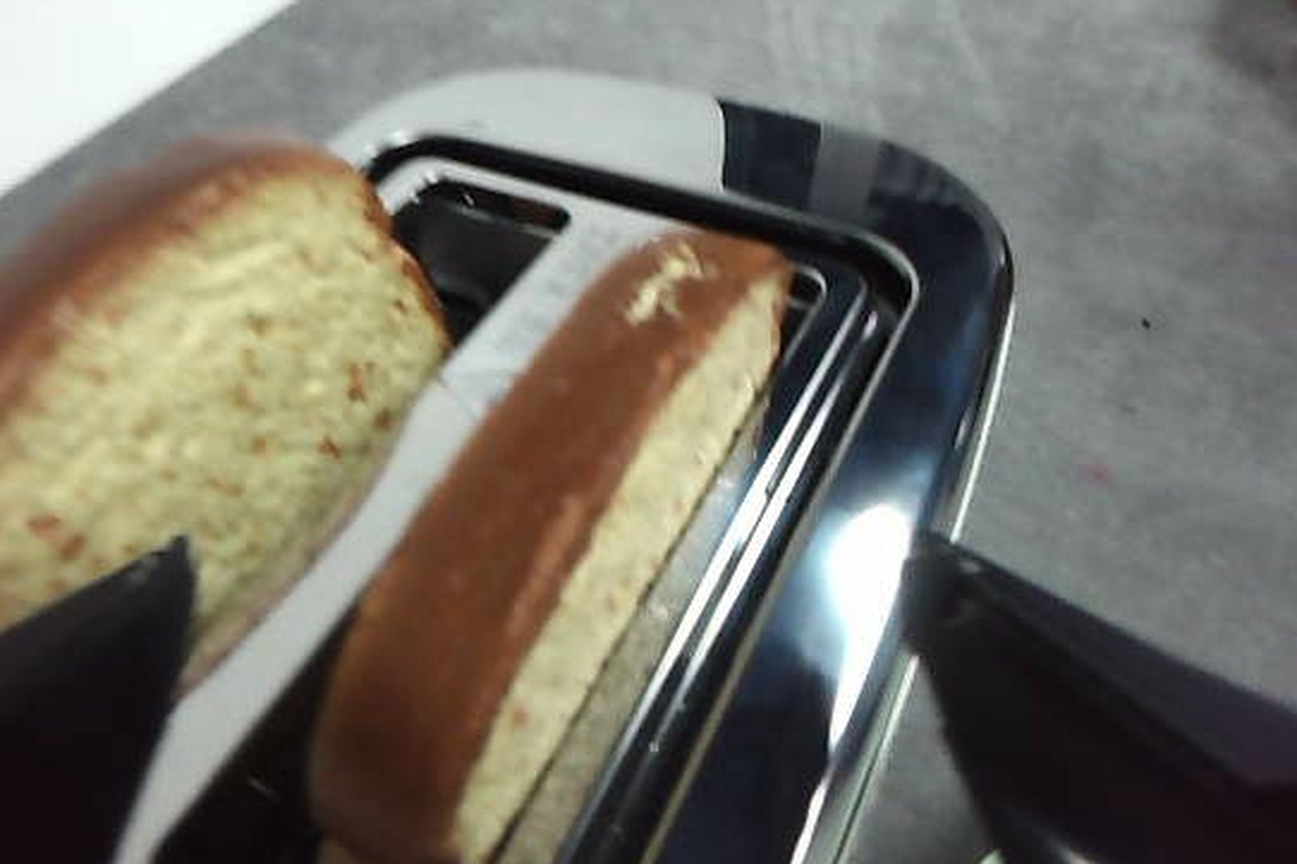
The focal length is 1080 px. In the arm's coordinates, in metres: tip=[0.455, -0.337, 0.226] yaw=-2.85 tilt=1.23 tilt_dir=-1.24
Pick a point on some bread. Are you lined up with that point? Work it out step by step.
Bread: pixel (482, 635)
Where the gripper would land if it went straight down: (550, 569)
Offset right in the image ≈ -0.005 m
Offset up in the image ≈ -0.017 m
Image right, in the arm's axes = (cos(yaw), sin(yaw)) = (cos(-2.85), sin(-2.85)) = (-0.958, -0.287)
Image up, in the arm's axes = (-sin(yaw), cos(yaw)) = (0.287, -0.958)
Move = offset right × image right + offset up × image up = -0.005 × (-0.958, -0.287) + (-0.017) × (0.287, -0.958) = (0.000, 0.018) m
New position = tip + move = (0.455, -0.337) + (0.000, 0.018) = (0.455, -0.319) m
Length of the move = √(0.000² + 0.018²) = 0.018 m
Lined up (within 0.02 m)? 0.018 < 0.02, so yes
